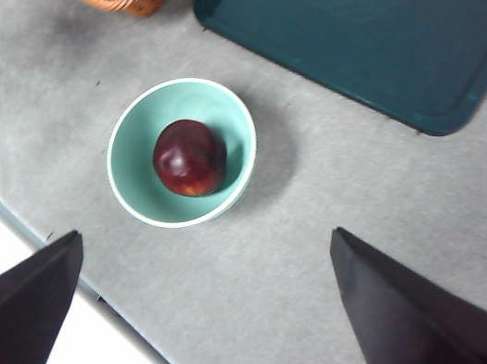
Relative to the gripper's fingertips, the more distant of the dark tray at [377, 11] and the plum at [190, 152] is the dark tray.
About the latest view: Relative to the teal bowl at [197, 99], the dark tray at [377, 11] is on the right in the image.
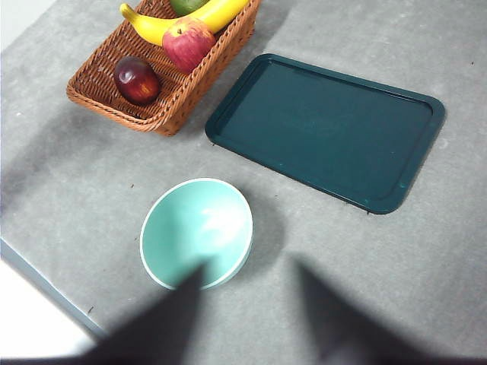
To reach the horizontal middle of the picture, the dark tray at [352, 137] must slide left.
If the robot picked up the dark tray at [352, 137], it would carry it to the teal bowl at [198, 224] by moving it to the left in the frame.
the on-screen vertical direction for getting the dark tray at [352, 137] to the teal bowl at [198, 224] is down
